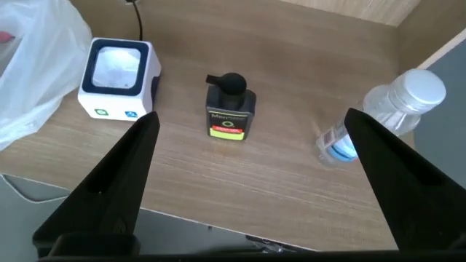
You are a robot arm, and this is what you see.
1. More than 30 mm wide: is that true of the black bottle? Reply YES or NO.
YES.
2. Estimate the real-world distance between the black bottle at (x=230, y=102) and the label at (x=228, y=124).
47 mm.
